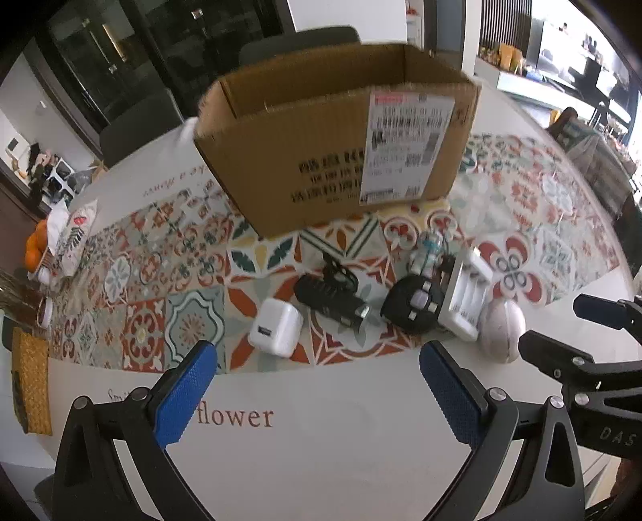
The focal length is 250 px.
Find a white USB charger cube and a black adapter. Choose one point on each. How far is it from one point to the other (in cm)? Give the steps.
White USB charger cube: at (276, 327), depth ≈ 19.1 cm
Black adapter: at (327, 296), depth ≈ 21.4 cm
Gap in the image plane ≈ 4.7 cm
Depth gap = 21.4 - 19.1 = 2.3 cm
Total distance = sqrt(gap in the image plane^2 + depth gap^2) = sqrt(4.7^2 + 2.3^2) = 5.2 cm
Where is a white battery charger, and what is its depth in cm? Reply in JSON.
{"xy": [466, 299], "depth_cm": 19.5}
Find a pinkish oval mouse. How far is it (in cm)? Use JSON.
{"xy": [502, 331], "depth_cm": 16.8}
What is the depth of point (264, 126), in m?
0.15
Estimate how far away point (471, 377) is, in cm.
7.4
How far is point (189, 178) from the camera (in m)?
0.37
